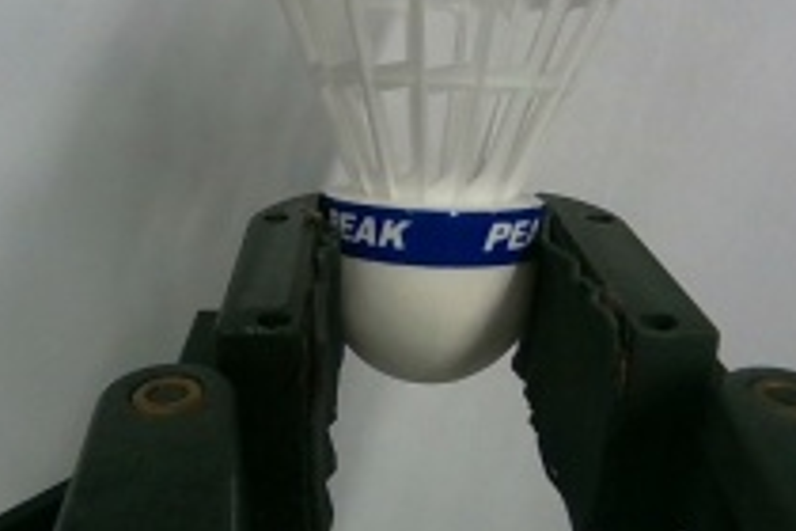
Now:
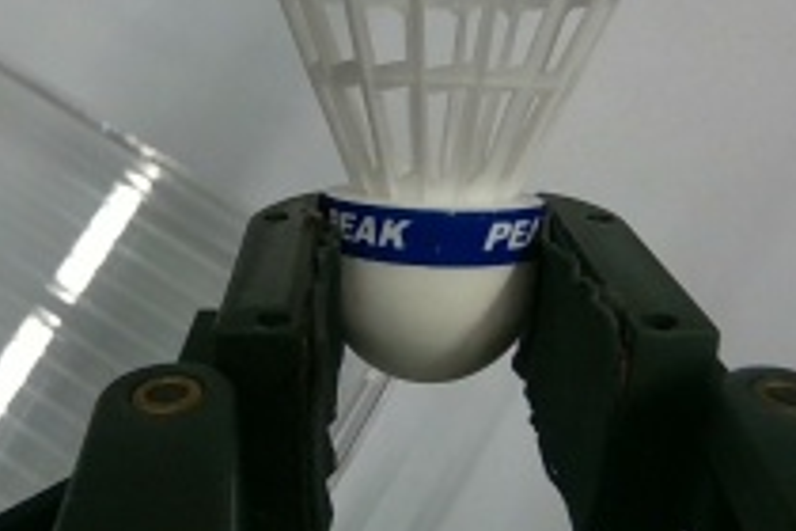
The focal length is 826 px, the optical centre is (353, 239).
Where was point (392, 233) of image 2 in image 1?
moved
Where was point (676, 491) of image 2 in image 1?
on the gripper
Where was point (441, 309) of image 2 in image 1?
moved
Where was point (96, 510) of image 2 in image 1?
on the gripper
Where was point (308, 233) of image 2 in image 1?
on the gripper
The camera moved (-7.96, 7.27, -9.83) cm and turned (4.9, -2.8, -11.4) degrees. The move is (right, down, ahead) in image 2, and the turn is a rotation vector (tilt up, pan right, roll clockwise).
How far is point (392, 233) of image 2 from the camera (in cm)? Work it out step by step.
Same point in image 1: it moved, so can't triangulate
Depth by eye ~ 9.2 cm
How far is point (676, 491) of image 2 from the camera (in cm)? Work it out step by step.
Same point in image 1: it moves with the camera, so can't triangulate
Depth by eye ~ 7.8 cm
